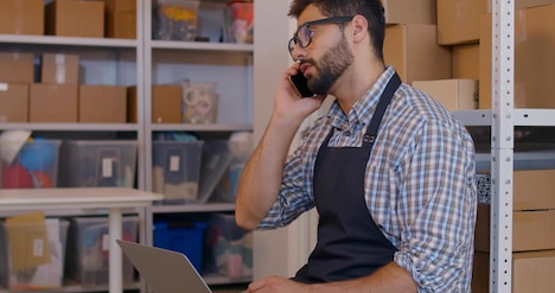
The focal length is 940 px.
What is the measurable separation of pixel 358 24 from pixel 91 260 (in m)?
3.46

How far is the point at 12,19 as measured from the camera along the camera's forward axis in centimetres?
523

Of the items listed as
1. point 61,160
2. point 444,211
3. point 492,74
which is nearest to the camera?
point 444,211

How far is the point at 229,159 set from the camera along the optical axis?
5626 millimetres

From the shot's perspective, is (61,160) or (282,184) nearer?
(282,184)

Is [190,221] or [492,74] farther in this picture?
[190,221]

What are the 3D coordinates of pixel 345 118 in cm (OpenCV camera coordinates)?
(17, -7, 232)

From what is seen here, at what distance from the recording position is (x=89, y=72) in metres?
5.84

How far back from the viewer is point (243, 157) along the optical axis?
5.66 metres

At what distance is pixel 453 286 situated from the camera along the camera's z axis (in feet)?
6.55

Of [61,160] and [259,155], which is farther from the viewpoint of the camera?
[61,160]

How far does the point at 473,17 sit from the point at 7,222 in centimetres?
326

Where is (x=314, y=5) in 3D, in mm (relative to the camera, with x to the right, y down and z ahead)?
(89, -338, 2246)

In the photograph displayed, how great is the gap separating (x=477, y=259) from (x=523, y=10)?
2.25 ft

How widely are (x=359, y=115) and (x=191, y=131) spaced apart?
3.79m

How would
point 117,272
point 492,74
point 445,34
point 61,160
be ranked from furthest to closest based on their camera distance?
point 61,160
point 117,272
point 445,34
point 492,74

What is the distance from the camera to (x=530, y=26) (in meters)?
2.53

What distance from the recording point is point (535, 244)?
254cm

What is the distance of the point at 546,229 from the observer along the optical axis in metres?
2.55

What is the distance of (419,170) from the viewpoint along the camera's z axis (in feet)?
6.62

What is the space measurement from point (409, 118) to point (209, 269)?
12.4 feet

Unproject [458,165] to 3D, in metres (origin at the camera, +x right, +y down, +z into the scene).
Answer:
(0.39, 0.04, 2.02)

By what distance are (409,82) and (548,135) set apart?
530 millimetres
